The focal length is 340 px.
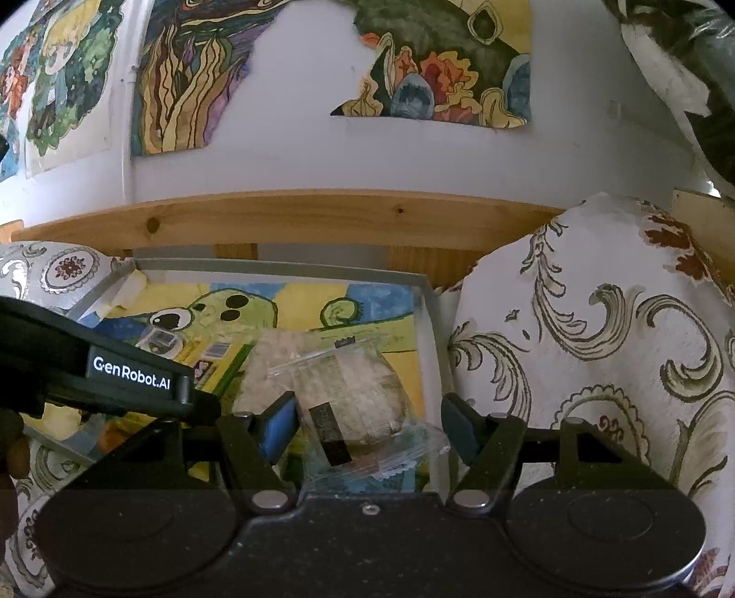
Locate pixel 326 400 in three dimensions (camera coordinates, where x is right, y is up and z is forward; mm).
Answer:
(-18, -34, 137)

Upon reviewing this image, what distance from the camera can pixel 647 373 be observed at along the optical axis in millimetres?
136

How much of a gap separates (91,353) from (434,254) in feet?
1.040

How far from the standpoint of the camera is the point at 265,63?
323 millimetres

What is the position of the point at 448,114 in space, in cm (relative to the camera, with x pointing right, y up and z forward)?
(9.1, 24.0, 34.8)

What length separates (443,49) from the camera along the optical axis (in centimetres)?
31.3

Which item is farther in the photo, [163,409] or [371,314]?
[371,314]

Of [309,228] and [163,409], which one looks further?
[309,228]

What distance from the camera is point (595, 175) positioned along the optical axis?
0.361m

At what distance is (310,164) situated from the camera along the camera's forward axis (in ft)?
1.236

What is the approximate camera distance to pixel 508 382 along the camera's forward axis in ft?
0.657

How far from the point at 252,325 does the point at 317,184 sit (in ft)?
0.617

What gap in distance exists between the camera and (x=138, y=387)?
9.2 cm

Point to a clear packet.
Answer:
[349,396]

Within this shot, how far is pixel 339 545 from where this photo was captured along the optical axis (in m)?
0.045

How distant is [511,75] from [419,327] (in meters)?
0.334

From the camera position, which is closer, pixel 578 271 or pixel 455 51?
pixel 578 271

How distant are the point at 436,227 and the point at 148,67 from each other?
459mm
